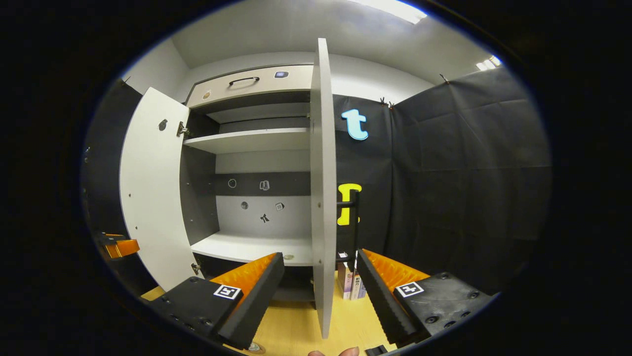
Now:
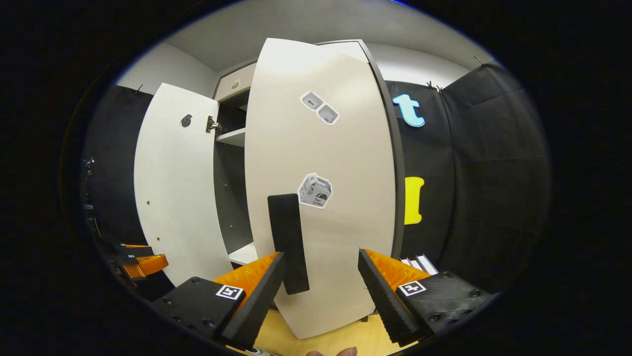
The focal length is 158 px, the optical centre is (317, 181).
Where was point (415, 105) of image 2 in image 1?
[362, 119]
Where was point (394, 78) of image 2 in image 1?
[348, 93]
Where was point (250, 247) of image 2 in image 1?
[209, 240]
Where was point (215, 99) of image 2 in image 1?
[187, 105]
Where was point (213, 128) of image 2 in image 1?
[182, 133]
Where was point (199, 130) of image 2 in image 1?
[171, 134]
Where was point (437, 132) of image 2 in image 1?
[379, 145]
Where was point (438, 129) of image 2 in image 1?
[380, 142]
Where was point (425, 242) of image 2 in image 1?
[368, 241]
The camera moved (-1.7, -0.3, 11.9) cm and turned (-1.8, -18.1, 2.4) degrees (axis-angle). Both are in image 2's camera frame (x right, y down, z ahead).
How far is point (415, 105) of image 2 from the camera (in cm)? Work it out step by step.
Match in image 1: (362, 119)
Lens distortion: too large to triangulate
Estimated depth ≈ 79.1 cm
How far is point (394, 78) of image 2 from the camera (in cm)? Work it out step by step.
Match in image 1: (348, 93)
Lens distortion: too large to triangulate
Estimated depth ≈ 84.3 cm
